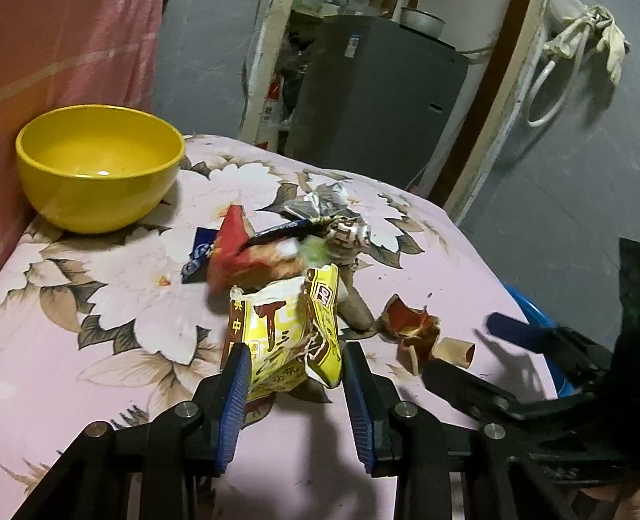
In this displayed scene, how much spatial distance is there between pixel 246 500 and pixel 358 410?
0.068 meters

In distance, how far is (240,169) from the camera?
0.906 ft

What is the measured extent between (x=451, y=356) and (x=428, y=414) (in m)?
0.116

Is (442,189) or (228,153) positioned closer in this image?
(228,153)

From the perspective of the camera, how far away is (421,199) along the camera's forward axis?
0.396 m

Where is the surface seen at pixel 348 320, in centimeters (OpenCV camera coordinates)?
(1.9, 3.9, 19.8)

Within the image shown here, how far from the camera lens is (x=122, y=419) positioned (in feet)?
0.327

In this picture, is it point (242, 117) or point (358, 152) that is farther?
point (358, 152)

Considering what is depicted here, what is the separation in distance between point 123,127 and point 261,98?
441mm

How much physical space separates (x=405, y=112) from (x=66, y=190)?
1189 mm

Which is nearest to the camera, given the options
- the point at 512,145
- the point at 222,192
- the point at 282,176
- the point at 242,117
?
the point at 222,192

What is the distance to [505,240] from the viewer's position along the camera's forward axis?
902mm

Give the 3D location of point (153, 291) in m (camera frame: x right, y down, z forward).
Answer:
(-0.099, 0.019, 0.164)

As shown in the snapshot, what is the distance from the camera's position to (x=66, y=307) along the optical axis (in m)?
0.127

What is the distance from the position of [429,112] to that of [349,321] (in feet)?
3.902

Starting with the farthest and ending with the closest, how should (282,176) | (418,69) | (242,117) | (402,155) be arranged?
(402,155) > (418,69) > (242,117) > (282,176)

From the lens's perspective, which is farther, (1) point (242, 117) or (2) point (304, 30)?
(2) point (304, 30)

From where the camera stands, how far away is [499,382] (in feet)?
0.628

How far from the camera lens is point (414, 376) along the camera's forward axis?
178 mm

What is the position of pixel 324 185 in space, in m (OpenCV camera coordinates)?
(0.004, -0.065, 0.264)

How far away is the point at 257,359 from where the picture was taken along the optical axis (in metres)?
0.118

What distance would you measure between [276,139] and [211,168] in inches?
55.58

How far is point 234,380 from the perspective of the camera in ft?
0.295
